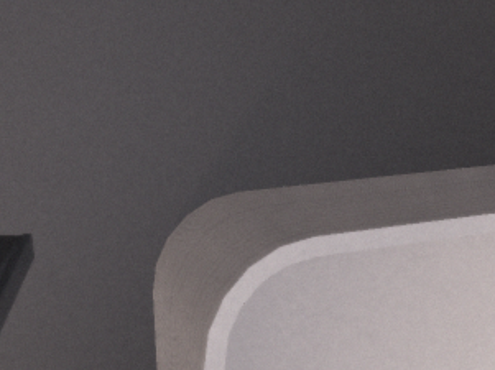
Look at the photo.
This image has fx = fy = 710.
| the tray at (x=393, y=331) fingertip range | 12.0 cm. |
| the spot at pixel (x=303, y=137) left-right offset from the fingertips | Right by 1.3 cm. |
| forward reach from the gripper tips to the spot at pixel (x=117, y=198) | 6.9 cm. |
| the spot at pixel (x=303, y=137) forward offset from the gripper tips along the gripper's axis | 8.9 cm. |
